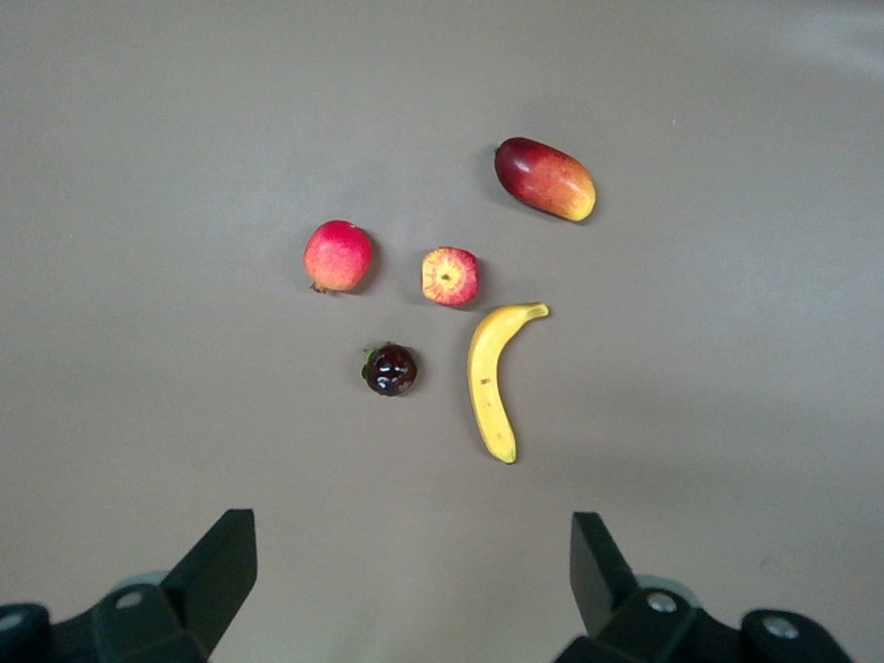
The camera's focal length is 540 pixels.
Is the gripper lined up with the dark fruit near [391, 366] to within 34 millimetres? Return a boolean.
false

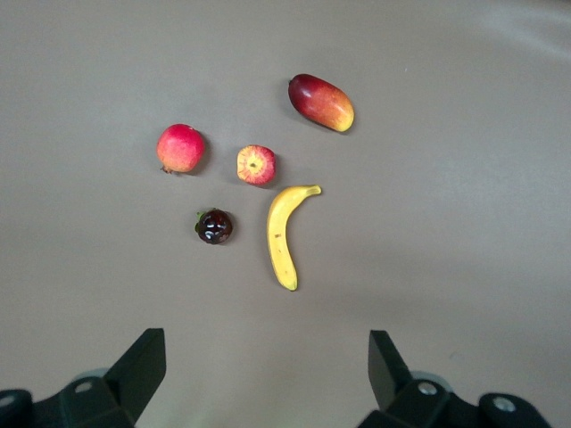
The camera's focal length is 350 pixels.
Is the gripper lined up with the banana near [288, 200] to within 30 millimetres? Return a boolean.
false

